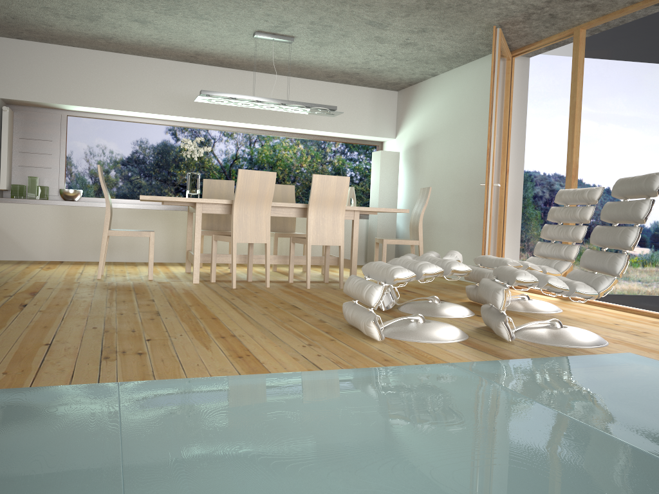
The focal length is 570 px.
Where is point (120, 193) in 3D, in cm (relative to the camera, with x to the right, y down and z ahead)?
(-261, -45, 714)

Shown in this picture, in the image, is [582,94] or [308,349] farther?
[582,94]

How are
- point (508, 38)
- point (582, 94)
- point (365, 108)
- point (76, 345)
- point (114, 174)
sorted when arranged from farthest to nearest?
point (365, 108) > point (114, 174) > point (508, 38) > point (582, 94) > point (76, 345)

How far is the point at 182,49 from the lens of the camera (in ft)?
21.0

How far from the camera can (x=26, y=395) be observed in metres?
1.91

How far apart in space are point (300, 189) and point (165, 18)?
3.17 m

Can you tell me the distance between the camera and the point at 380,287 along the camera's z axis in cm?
295

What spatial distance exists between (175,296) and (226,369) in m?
2.07

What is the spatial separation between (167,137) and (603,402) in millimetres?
6316

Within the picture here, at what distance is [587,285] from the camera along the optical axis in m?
3.11

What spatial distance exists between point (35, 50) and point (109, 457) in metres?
6.17

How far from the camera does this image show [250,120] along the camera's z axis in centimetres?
726

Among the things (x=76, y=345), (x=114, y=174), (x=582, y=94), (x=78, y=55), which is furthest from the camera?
(x=114, y=174)

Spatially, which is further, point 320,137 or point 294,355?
point 320,137

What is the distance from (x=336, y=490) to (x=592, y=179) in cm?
433

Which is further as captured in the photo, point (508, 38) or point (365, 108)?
point (365, 108)

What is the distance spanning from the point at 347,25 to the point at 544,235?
262cm

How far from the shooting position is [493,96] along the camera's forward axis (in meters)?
5.16

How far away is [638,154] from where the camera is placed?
4.48m

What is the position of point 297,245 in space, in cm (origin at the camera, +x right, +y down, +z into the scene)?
(-42, 21, 755)

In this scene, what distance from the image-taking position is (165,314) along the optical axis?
11.5ft

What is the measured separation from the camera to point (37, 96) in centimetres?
639

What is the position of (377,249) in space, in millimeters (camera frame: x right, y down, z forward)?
(535, 223, 6369)
